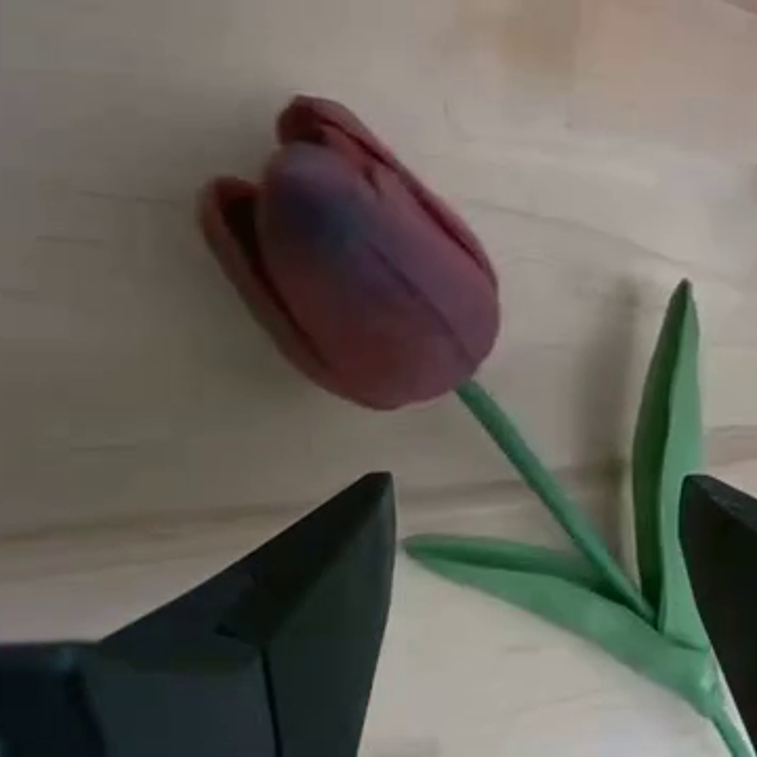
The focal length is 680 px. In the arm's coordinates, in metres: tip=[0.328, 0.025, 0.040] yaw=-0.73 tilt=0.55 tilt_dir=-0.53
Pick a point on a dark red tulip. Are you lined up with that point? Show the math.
Dark red tulip: pixel (354, 326)
Going straight down, the gripper lands at: (378, 406)
Error right in the image ≈ -0.022 m
Error up in the image ≈ 0.027 m
Image right, in the arm's axes = (cos(yaw), sin(yaw)) = (cos(-0.73), sin(-0.73)) = (0.745, -0.667)
Image up, in the arm's axes = (-sin(yaw), cos(yaw)) = (0.667, 0.745)
Move = error right × image right + error up × image up = -0.022 × (0.745, -0.667) + 0.027 × (0.667, 0.745) = (0.002, 0.035) m
Goal = tip + move = (0.328, 0.025) + (0.002, 0.035) = (0.330, 0.060) m
Distance to move = √(0.002² + 0.035²) = 0.035 m
Lined up (within 0.02 m)? 0.035 ≥ 0.02, so no
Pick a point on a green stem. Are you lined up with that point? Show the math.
Green stem: pixel (606, 560)
Going straight down, the gripper lands at: (378, 406)
Error right in the image ≈ 0.064 m
Error up in the image ≈ -0.054 m
Image right, in the arm's axes = (cos(yaw), sin(yaw)) = (cos(-0.73), sin(-0.73)) = (0.745, -0.667)
Image up, in the arm's axes = (-sin(yaw), cos(yaw)) = (0.667, 0.745)
Move = error right × image right + error up × image up = 0.064 × (0.745, -0.667) + (-0.054) × (0.667, 0.745) = (0.012, -0.083) m
Goal = tip + move = (0.328, 0.025) + (0.012, -0.083) = (0.340, -0.058) m
Distance to move = √(0.012² + (-0.083)²) = 0.084 m
Lined up (within 0.02 m)? 0.084 ≥ 0.02, so no
